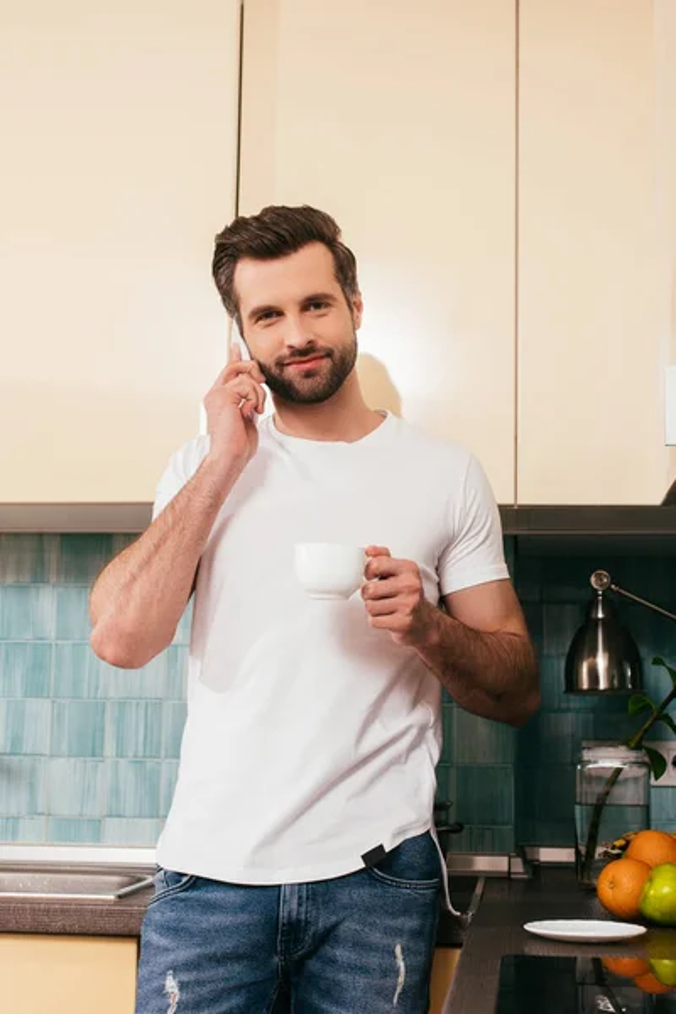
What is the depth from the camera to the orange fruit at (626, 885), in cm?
165.7
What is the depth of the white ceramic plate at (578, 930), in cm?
149.2
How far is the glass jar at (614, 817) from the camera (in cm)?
210.5
